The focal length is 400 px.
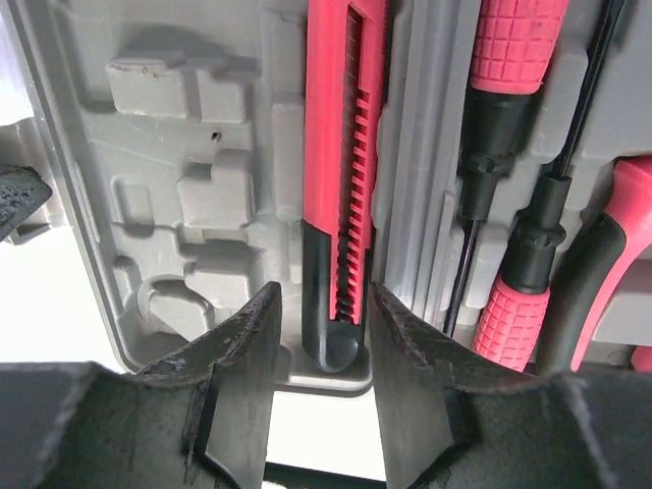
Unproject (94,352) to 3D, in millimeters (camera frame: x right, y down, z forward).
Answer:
(-129, 60, 217)

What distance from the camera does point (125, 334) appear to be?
182mm

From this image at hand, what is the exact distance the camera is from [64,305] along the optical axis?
201 millimetres

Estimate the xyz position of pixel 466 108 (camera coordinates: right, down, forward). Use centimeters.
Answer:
(4.1, -4.1, 12.0)

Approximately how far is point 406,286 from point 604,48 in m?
0.093

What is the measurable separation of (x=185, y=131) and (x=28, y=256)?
114 mm

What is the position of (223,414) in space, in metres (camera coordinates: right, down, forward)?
(-0.016, 0.026, 0.061)

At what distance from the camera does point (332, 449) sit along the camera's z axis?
0.238m

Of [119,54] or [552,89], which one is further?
[119,54]

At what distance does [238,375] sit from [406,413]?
33mm

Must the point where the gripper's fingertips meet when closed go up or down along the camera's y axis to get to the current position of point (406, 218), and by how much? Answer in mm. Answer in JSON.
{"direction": "up", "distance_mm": 26}

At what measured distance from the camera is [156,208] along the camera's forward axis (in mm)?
158

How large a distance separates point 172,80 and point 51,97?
44 mm

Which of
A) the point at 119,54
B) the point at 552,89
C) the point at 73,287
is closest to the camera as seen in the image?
the point at 552,89

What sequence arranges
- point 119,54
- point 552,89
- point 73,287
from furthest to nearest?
point 73,287 → point 119,54 → point 552,89

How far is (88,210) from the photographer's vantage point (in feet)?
0.494

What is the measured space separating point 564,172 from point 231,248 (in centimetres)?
12.4

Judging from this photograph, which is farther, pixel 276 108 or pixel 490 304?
pixel 490 304

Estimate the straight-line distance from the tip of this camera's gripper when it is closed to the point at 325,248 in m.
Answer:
0.018

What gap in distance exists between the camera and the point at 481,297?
15.2cm

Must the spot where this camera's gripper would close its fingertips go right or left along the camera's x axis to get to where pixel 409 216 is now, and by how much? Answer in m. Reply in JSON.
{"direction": "right", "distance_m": 0.029}

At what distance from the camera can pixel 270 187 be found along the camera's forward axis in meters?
0.148

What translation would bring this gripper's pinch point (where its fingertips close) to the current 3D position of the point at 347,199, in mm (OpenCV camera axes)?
(9, -33, -9)

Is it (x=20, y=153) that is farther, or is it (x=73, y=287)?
(x=73, y=287)

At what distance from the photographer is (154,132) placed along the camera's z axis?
0.141 metres

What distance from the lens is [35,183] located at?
130 mm
